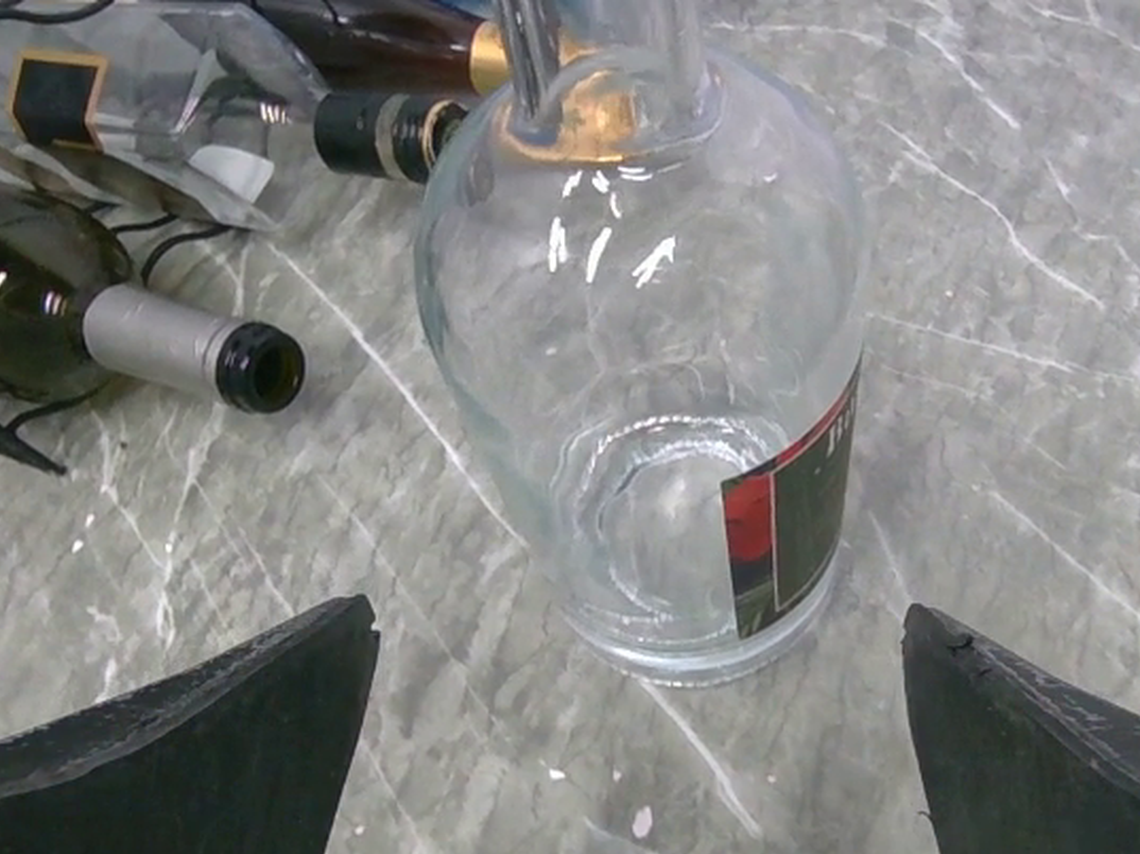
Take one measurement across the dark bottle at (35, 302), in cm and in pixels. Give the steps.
True size ≈ 6.9 cm
Endpoints: (11, 393), (63, 202)
Size in pixels = √((63 − 11)² + (393 − 202)²) = 198 px
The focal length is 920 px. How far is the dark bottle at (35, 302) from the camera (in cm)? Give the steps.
Distance from the camera = focal length × true size ÷ size in pixels = 920 × 6.9 ÷ 198 = 32.1 cm
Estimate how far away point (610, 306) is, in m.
0.164
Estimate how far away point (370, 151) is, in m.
0.321
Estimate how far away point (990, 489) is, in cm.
29.9
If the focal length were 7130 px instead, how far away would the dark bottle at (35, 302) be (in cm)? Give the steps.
Distance from the camera = focal length × true size ÷ size in pixels = 7130 × 6.9 ÷ 198 = 248.5 cm
